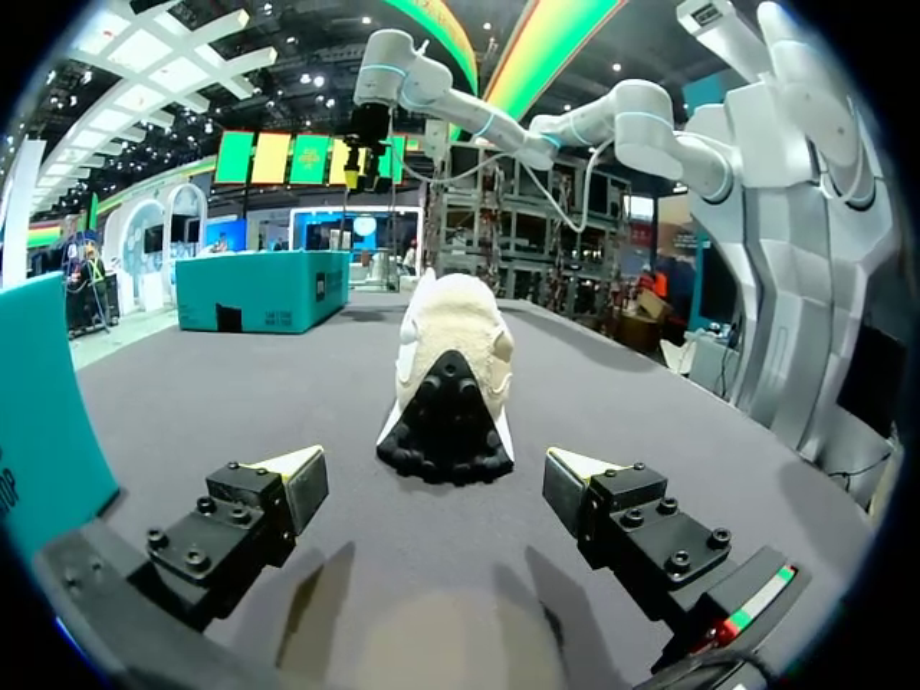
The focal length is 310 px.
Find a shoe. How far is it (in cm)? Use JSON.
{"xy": [446, 431], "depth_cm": 16.7}
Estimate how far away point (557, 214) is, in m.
2.37
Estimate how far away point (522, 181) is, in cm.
227.1
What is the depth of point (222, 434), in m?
0.18
